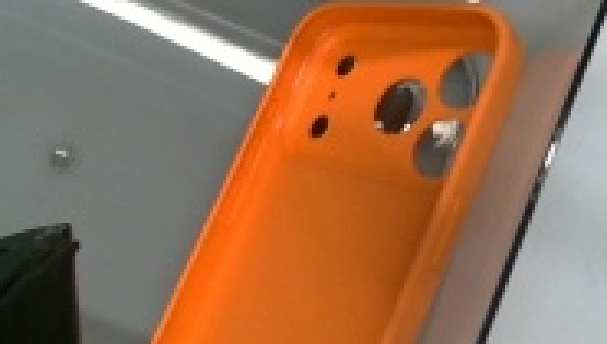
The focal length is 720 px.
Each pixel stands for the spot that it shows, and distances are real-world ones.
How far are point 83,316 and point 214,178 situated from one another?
2.25 inches

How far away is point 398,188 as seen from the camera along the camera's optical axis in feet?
0.60

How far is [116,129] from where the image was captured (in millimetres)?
221

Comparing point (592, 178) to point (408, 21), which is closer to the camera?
point (408, 21)

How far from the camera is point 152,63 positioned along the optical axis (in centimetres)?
22.5

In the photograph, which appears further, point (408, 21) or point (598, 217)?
point (598, 217)

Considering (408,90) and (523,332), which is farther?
(523,332)

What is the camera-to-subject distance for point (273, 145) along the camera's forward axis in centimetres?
21.2

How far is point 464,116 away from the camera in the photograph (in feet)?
0.58

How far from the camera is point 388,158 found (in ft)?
0.62

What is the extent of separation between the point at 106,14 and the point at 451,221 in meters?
0.13

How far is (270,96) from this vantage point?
21.1 cm

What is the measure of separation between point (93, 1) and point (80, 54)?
0.057ft

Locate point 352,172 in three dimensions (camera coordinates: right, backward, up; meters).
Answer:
(0.013, -0.195, 0.000)

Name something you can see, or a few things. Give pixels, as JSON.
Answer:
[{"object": "orange plastic phone case", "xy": [319, 289]}]

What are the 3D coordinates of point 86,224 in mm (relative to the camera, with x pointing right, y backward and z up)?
(-66, -217, -16)

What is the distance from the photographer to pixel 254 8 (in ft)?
0.75

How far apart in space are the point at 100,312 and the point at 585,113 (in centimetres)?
16.3
